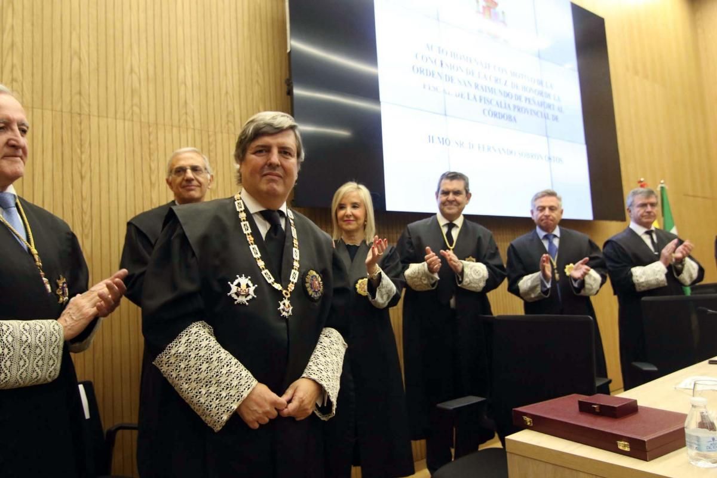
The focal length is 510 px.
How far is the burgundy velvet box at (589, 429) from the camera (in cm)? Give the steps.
Endpoints: (526, 405), (684, 447)
True span ≈ 37.4 cm
Span in the image = √((684 − 526)² + (447 − 405)²) = 163 px
Depth = focal length × true span / span in the image = 510 × 37.4 / 163 = 117.0 cm
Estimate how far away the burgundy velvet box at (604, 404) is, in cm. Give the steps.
Endpoints: (578, 401), (637, 411)
True span ≈ 14.9 cm
Span in the image = √((637 − 578)² + (411 − 401)²) = 60 px
Depth = focal length × true span / span in the image = 510 × 14.9 / 60 = 126.7 cm
